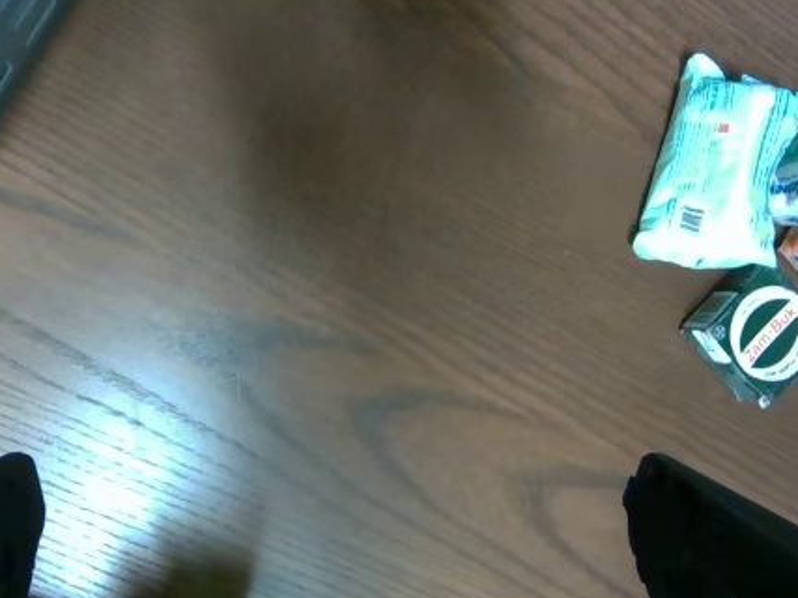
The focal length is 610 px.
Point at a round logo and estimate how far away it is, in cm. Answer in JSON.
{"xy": [770, 320], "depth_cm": 35.4}
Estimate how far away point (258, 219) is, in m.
0.332
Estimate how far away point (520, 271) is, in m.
0.355
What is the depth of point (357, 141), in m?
0.339
